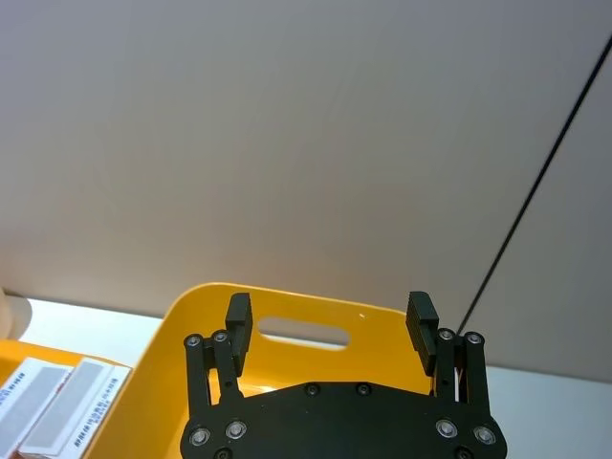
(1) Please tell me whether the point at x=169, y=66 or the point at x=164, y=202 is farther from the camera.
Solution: The point at x=164, y=202
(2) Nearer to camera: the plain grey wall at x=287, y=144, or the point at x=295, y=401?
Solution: The point at x=295, y=401
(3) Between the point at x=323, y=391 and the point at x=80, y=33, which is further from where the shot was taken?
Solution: The point at x=80, y=33
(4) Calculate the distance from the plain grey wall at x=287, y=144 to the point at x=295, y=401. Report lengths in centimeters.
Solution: Around 19.7 cm
